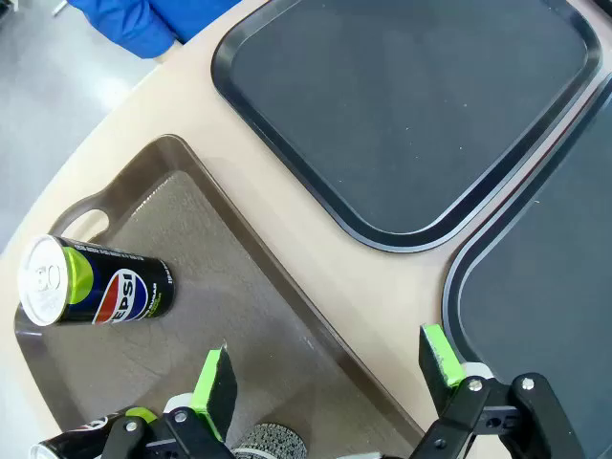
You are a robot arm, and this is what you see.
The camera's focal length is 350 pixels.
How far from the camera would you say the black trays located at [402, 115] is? Around 251 millimetres.
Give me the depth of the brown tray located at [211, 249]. Around 261 millimetres.
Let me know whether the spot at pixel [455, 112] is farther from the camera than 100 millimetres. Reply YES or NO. YES.
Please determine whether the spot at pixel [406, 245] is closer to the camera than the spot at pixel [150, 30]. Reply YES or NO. YES.
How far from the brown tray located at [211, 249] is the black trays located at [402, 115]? Around 180 millimetres.
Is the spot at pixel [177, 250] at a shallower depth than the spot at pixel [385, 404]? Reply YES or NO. NO.
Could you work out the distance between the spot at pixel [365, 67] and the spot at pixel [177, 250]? Around 214 millimetres.
